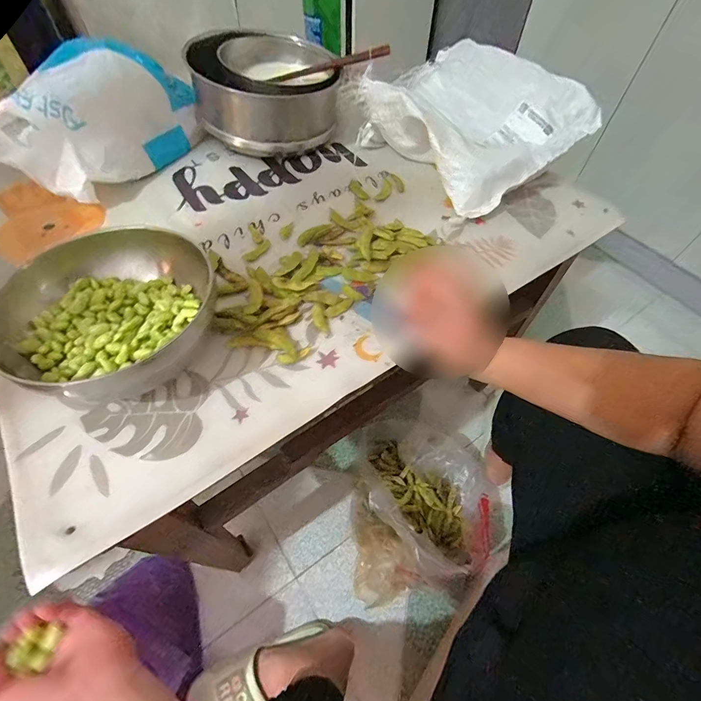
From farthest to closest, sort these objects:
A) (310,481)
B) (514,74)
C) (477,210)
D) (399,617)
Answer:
(310,481)
(399,617)
(514,74)
(477,210)

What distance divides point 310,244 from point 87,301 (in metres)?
0.24

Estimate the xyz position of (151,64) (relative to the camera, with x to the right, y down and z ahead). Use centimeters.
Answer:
(-30.2, -43.4, 56.0)

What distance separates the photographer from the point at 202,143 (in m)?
0.59

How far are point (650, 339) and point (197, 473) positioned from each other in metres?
1.31

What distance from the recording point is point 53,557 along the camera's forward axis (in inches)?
10.05

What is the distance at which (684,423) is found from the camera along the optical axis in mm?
320

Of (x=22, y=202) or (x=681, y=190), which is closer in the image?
(x=22, y=202)

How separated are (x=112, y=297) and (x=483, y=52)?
2.158 feet

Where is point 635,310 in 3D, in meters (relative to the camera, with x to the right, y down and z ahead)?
(0.863, -0.121, 1.080)

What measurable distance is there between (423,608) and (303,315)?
621 mm

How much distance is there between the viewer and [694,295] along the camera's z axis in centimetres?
103.2

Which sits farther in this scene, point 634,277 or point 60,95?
point 634,277

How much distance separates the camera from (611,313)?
3.638 ft

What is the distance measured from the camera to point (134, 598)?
604 millimetres

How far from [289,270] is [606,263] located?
3.702ft

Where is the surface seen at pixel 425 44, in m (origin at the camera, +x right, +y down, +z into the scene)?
(0.278, -1.128, 1.346)

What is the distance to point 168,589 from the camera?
639mm

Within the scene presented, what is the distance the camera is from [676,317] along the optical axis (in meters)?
1.04

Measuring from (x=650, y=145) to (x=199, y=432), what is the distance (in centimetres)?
100.3

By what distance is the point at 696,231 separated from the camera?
1.02 m

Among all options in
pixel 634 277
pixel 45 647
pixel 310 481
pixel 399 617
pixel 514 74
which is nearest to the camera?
pixel 45 647

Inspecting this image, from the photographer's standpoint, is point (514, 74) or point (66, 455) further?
point (514, 74)
